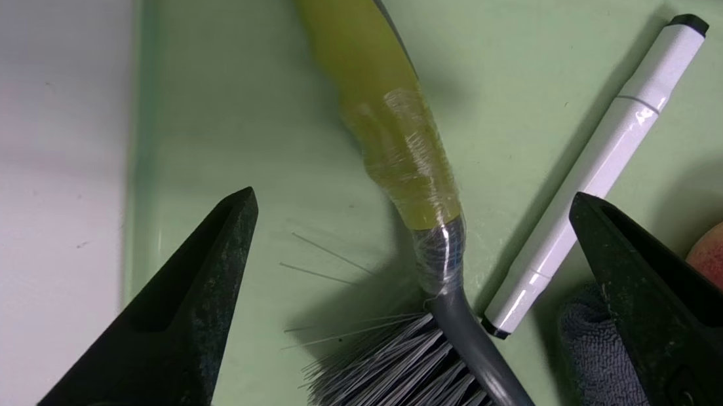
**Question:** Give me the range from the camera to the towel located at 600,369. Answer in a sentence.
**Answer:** The estimated depth of the towel located at 600,369 from the camera is 0.170 m.

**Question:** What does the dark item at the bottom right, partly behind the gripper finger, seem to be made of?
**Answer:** It seems to be made of soft, fuzzy fabric, like towelling.

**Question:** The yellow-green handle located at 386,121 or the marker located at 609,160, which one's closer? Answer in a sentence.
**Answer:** Of the marker located at 609,160 and the yellow-green handle located at 386,121, the shallower in depth is the yellow-green handle.

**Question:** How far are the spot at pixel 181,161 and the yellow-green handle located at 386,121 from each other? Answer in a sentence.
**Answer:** Going straight from the spot at pixel 181,161 to the yellow-green handle located at 386,121 covers 0.083 m.

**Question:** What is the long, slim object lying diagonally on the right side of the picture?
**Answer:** A marker pen

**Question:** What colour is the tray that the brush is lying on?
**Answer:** The tray is pale green.

